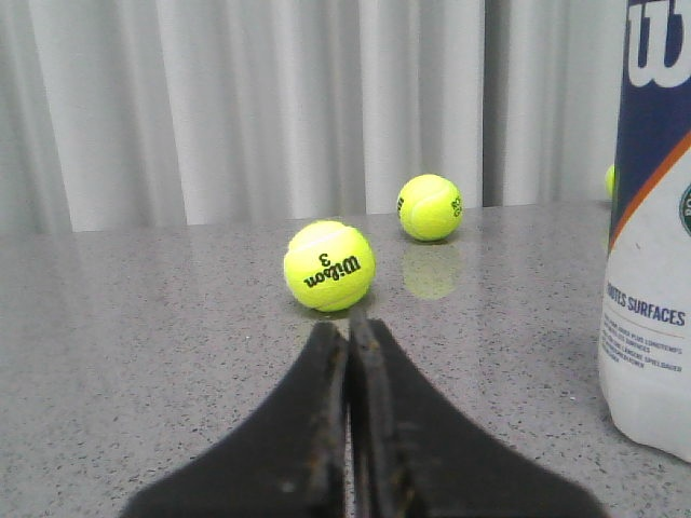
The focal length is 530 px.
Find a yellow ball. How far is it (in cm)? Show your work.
Location: (329, 264)
Edge pixels: (287, 252), (371, 280)
Size in the image = √((371 - 287)² + (280 - 252)²) = 89 px
Physical size ≈ 6.5 cm
Distance from the camera = focal length · physical size / size in the image = 530 · 6.5 / 89 = 38.7 cm
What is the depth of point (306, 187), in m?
0.669
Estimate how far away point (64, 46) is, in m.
0.612
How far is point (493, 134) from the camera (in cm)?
67.3
